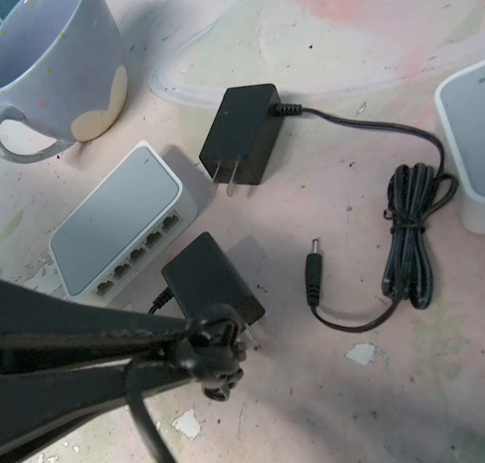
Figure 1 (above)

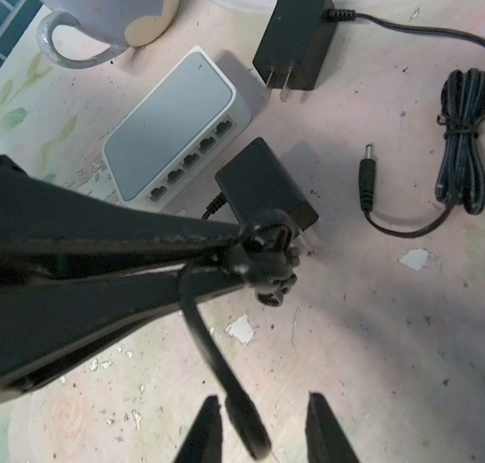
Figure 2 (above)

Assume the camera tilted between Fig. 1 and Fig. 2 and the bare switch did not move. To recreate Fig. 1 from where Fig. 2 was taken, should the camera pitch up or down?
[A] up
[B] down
A
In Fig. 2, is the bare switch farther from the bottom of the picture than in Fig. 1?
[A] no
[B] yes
B
